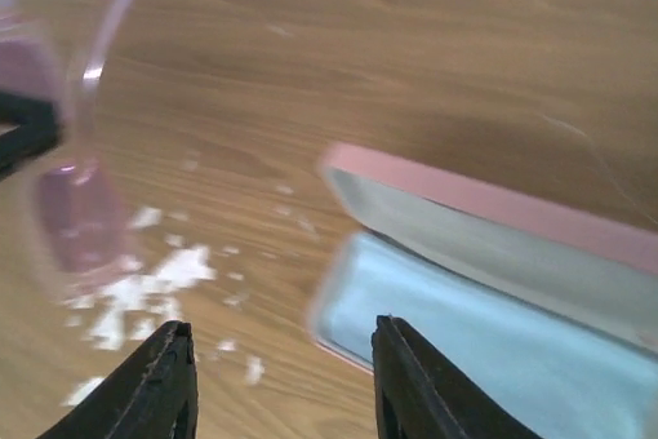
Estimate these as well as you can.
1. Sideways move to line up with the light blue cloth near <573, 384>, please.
0.128m to the right
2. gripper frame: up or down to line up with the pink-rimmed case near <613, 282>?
down
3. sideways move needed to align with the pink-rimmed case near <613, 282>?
0.122m to the right
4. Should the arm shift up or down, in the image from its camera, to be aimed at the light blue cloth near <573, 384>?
down
